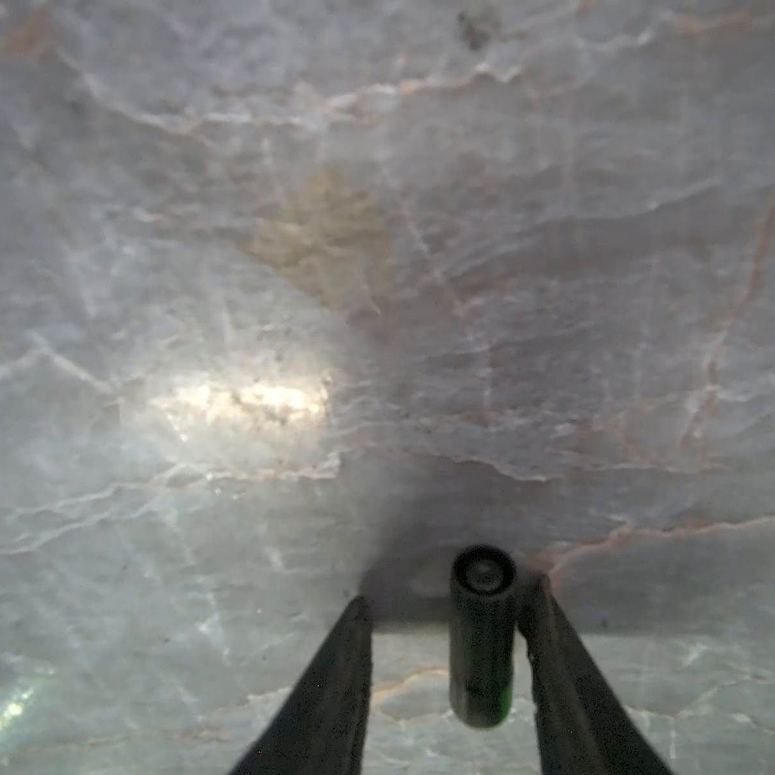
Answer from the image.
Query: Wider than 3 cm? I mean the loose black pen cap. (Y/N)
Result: N
